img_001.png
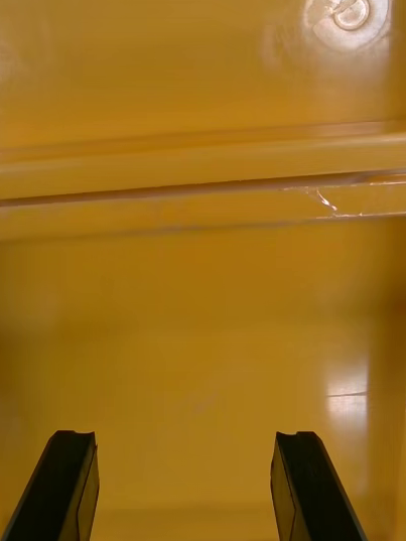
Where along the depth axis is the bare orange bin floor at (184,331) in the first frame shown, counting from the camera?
Approx. 10.3 inches.
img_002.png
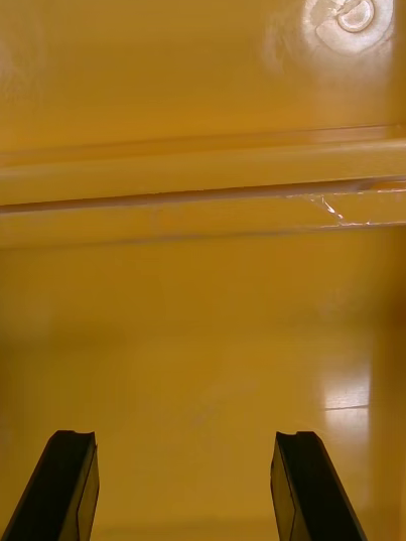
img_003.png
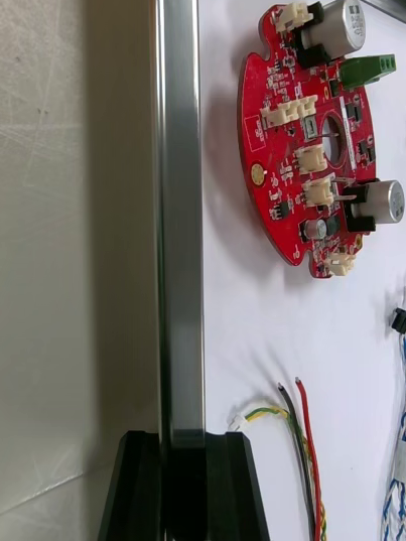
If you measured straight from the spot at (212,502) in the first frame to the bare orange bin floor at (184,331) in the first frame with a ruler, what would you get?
Approx. 5.8 inches.
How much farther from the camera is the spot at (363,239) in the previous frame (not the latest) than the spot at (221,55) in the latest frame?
4.3 inches.
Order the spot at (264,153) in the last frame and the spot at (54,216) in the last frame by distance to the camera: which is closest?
The spot at (54,216) in the last frame.
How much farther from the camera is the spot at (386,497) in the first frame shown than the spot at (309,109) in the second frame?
4.2 inches.
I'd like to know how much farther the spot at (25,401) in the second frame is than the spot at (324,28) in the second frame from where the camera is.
Approx. 2.4 inches.
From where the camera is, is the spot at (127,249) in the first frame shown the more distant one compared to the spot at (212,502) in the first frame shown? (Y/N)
N.
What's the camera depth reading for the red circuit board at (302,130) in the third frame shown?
Approx. 5.8 inches.
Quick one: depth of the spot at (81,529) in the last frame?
Approx. 4.4 inches.
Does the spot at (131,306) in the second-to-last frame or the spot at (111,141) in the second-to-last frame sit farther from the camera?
The spot at (131,306) in the second-to-last frame.
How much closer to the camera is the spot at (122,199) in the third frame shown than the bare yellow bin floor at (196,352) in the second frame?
5.8 inches.
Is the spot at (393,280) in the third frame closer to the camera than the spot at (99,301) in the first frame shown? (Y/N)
Y.
